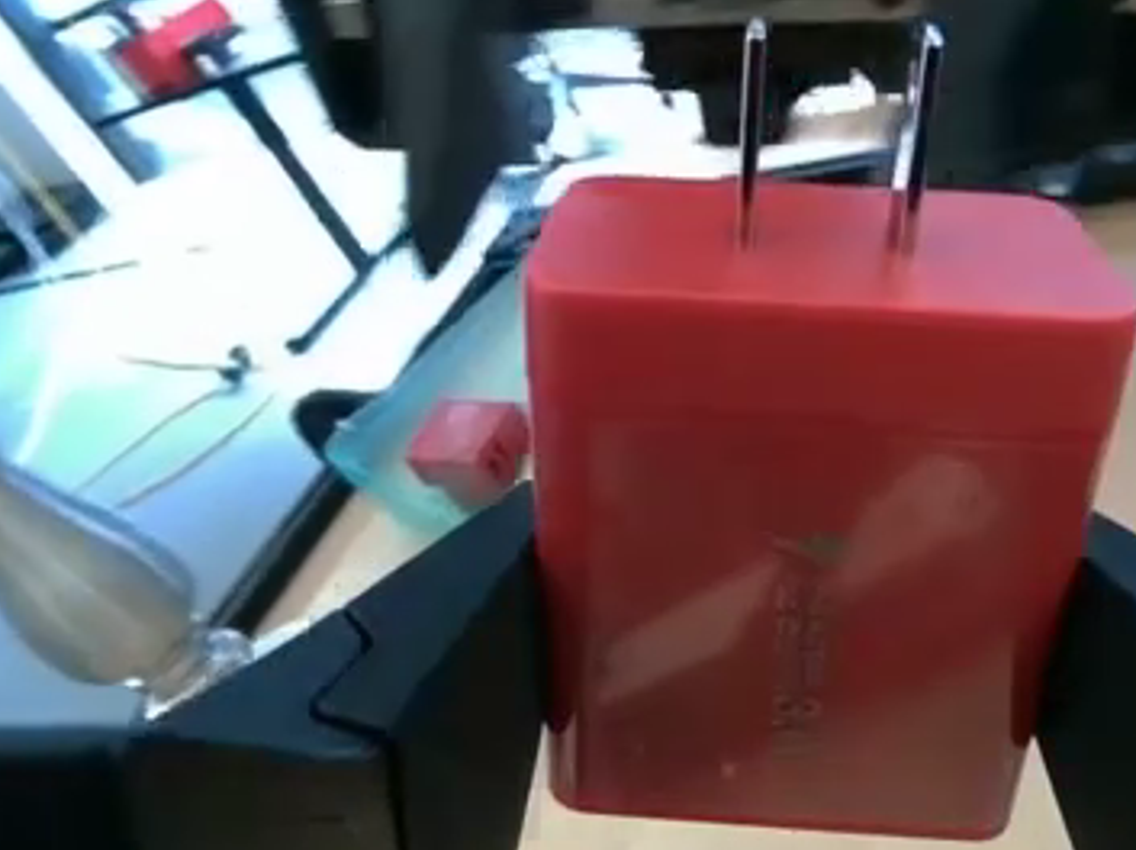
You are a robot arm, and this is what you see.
Measured from the camera, the red plug block is 3.2in away.
Width-wise, the red plug block comes in at 1.7in.
